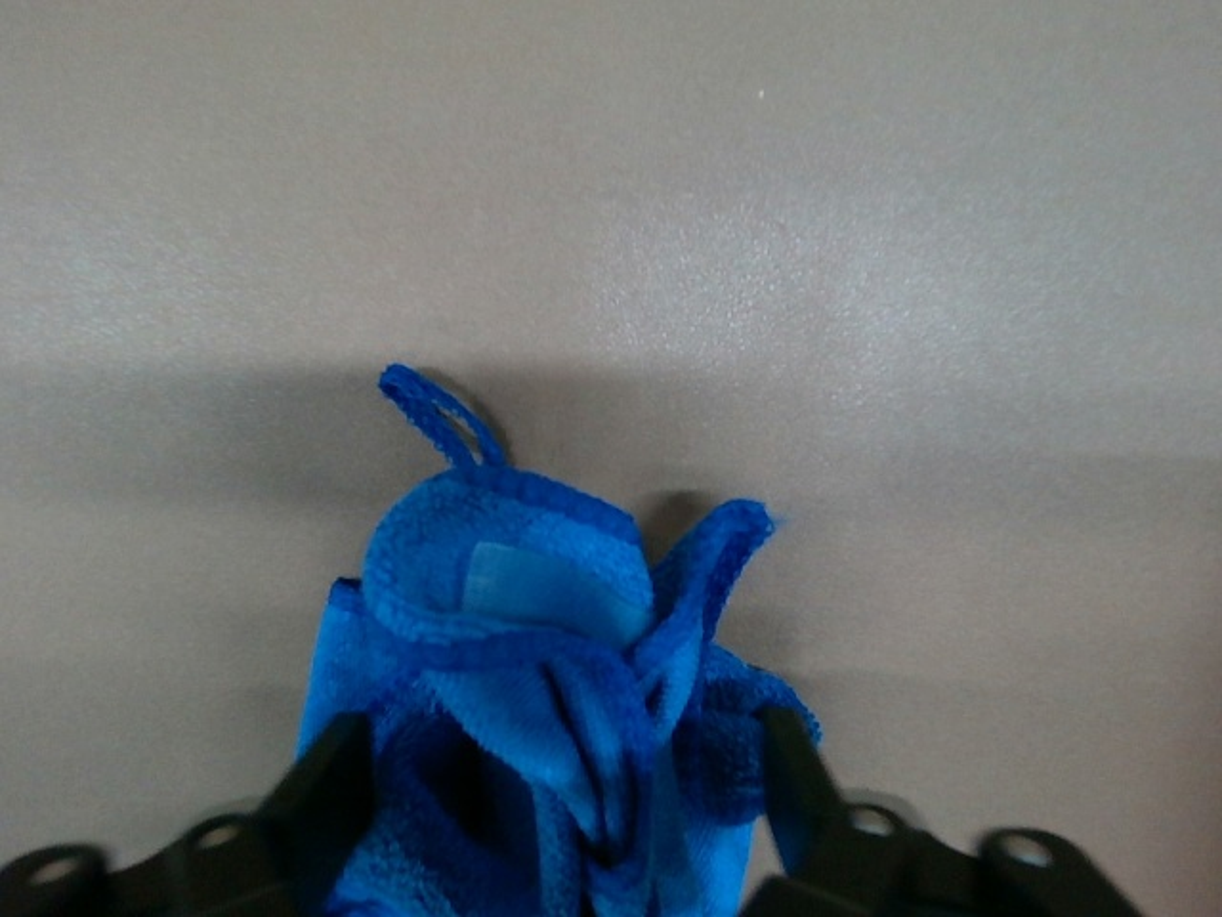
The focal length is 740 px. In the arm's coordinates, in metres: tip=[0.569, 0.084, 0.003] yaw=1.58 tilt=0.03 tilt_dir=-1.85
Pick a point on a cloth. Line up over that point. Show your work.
Cloth: at (552, 707)
Going straight down, the gripper lands at: (566, 730)
Offset right in the image ≈ 0.002 m
Offset up in the image ≈ 0.026 m
Image right, in the arm's axes = (cos(yaw), sin(yaw)) = (cos(1.58), sin(1.58)) = (-0.009, 1.000)
Image up, in the arm's axes = (-sin(yaw), cos(yaw)) = (-1.000, -0.009)
Move = offset right × image right + offset up × image up = 0.002 × (-0.009, 1.000) + 0.026 × (-1.000, -0.009) = (-0.026, 0.002) m
New position = tip + move = (0.569, 0.084) + (-0.026, 0.002) = (0.543, 0.086) m
Distance to move = √((-0.026)² + 0.002²) = 0.026 m
Lined up before moving (within 0.02 m)? 0.026 ≥ 0.02, so no
